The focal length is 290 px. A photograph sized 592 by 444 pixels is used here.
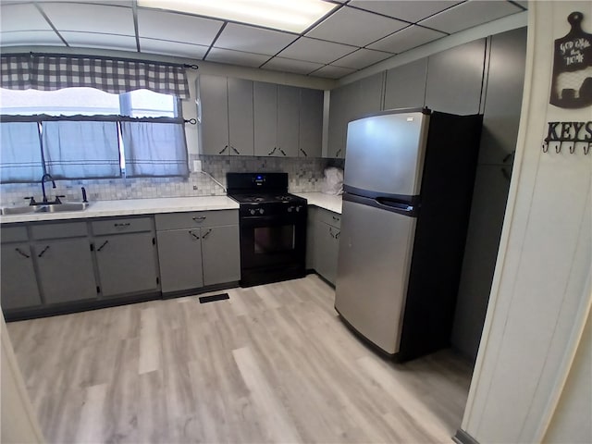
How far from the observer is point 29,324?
240 cm

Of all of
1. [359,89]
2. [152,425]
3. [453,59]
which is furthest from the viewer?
[359,89]

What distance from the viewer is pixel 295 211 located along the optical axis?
125 inches

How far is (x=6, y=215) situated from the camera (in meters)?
2.24

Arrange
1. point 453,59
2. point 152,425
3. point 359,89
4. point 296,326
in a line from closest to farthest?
1. point 152,425
2. point 453,59
3. point 296,326
4. point 359,89

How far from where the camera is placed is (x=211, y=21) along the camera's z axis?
6.76ft

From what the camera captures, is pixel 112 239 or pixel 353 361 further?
pixel 112 239

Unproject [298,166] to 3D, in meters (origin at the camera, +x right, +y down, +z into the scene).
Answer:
(0.03, -0.70, 3.73)

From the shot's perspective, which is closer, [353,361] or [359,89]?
[353,361]

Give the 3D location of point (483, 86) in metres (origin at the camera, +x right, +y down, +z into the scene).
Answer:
(1.19, -0.86, 1.85)

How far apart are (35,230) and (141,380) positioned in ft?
4.95

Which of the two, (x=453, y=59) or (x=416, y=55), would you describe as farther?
(x=416, y=55)

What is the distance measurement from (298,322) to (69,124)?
272cm

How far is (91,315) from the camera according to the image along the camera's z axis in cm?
254

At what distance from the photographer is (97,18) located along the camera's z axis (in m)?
2.01

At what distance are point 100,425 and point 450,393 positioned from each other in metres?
2.00

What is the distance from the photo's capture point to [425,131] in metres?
1.67

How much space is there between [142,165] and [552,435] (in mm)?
3405

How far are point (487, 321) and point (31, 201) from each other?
353cm

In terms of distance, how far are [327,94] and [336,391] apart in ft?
10.1

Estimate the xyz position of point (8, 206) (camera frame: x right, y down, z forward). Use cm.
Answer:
(-255, -14, 261)

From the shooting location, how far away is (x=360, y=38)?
2.33 metres

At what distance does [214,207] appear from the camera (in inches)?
111
